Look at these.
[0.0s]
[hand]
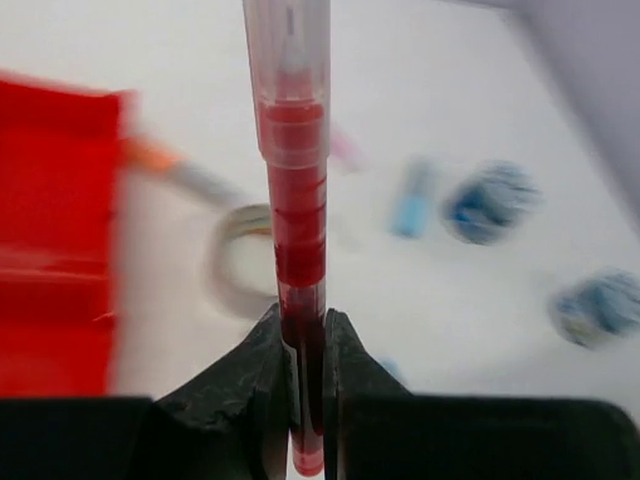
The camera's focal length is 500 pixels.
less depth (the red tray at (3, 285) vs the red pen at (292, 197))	red pen
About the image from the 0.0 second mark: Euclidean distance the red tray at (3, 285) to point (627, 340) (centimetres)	61
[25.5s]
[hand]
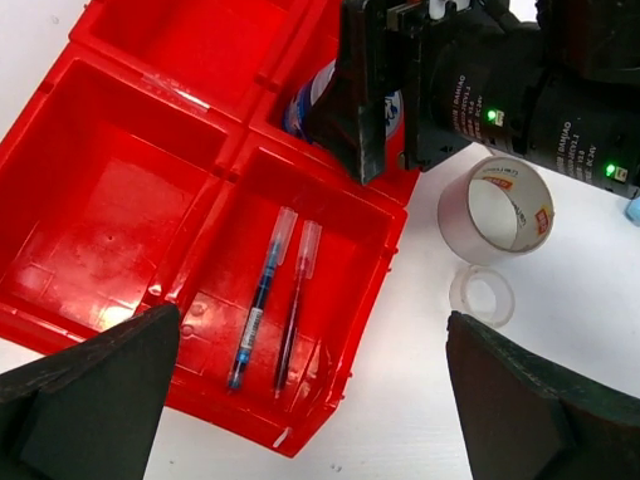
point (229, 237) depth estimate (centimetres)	38
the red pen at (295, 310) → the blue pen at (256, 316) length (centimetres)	3
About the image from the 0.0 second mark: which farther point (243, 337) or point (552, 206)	point (552, 206)
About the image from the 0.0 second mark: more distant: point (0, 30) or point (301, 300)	point (0, 30)
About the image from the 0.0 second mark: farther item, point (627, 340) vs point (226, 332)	point (627, 340)
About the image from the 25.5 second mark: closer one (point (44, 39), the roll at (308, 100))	roll at (308, 100)
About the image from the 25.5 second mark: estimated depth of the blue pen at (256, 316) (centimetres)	36
